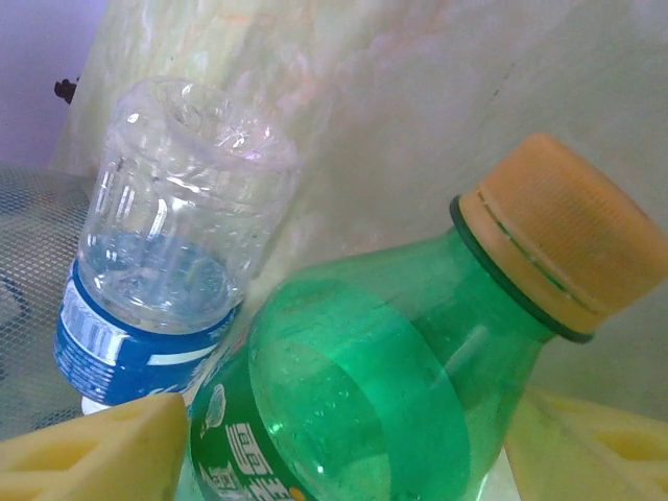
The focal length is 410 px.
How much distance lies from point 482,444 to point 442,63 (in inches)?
3.86

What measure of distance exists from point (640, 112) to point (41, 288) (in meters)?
0.27

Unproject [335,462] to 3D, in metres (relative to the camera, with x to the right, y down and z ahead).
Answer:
(0.000, 0.038, 0.073)

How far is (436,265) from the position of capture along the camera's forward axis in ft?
0.25

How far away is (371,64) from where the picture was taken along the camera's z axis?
13.2 cm

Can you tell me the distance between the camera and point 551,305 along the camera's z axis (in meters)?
0.06

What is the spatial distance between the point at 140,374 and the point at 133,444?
0.08 meters

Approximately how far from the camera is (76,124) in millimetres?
351

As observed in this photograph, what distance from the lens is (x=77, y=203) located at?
26.5 centimetres

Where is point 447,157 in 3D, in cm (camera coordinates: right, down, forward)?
(3.1, -2.7, 11.4)

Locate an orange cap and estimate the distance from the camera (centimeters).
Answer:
(569, 235), 6.2 centimeters

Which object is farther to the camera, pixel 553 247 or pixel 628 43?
pixel 628 43

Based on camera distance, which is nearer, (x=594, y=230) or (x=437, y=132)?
(x=594, y=230)

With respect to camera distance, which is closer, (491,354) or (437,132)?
(491,354)

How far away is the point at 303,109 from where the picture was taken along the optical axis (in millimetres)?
154

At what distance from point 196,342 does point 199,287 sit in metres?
0.02

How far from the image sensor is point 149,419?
7.8 cm

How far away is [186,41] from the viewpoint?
0.707 ft
